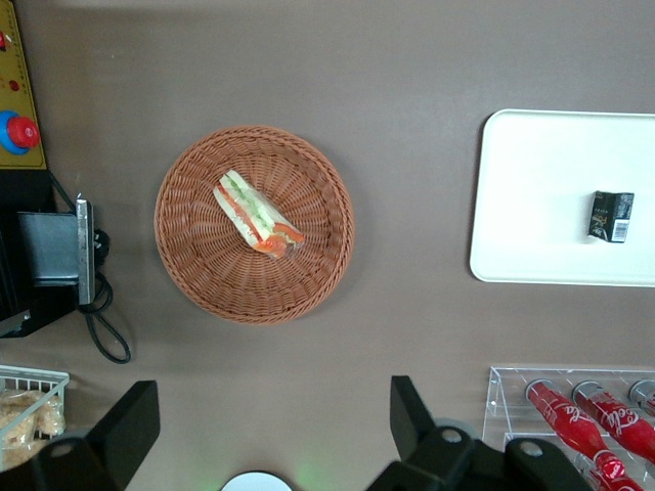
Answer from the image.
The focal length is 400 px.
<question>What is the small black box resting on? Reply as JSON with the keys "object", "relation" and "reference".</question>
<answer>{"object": "small black box", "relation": "on", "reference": "white tray"}</answer>
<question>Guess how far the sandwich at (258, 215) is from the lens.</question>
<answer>Roughly 20.7 inches from the viewpoint.</answer>
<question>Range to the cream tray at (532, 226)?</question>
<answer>Estimated at 24.6 inches.</answer>
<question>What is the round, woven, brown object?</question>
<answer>A wicker basket</answer>
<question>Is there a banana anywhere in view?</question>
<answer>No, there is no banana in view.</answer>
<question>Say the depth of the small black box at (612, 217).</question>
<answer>Roughly 22.7 inches from the viewpoint.</answer>
